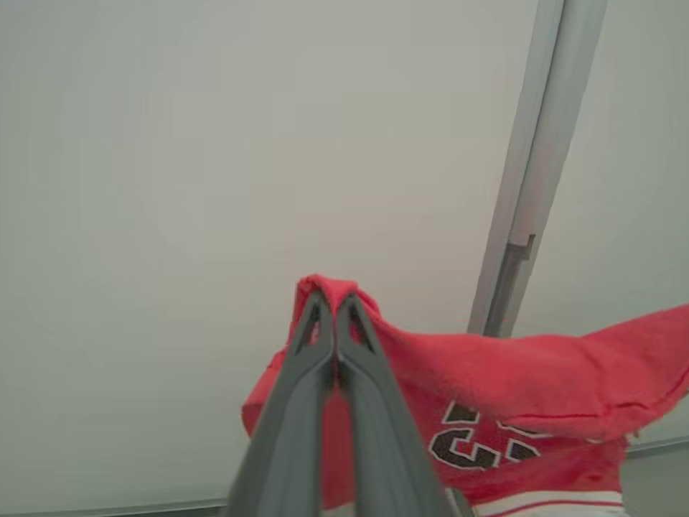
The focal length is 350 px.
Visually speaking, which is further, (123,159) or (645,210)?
(645,210)

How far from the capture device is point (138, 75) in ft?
0.88

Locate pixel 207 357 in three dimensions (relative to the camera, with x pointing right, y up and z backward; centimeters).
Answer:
(-15.1, -10.9, -38.9)

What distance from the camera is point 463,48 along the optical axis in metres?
0.30

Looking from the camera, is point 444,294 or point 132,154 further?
point 444,294

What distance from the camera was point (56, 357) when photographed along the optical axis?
1.183 ft

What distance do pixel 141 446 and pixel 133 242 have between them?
0.27m

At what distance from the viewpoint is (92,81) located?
10.37 inches

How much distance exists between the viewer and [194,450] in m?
0.44

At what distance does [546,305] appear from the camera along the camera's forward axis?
17.76 inches

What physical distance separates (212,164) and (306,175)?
83 mm

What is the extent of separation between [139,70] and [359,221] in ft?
0.74

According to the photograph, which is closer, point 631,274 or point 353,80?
point 353,80

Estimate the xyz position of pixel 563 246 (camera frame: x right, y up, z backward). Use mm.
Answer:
(259, 14, -419)

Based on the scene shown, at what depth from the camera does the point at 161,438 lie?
42.6 cm

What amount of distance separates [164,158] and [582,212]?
0.44m

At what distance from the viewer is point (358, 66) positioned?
29.6cm
